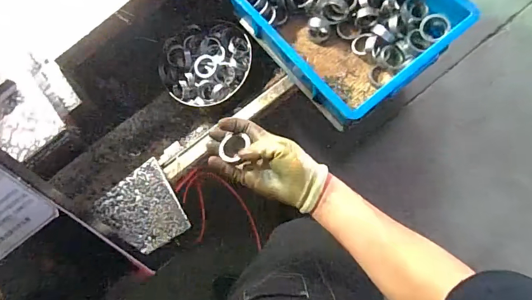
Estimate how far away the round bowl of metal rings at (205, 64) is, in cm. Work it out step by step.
Opposite edges: (158, 64), (251, 64)
Real size ≈ 19.4 cm
Size in pixels = 251 − 158 = 93 px
Focal length ≈ 380 px
Distance = focal length × real size / size in pixels = 380 × 19.4 / 93 = 79.3 cm
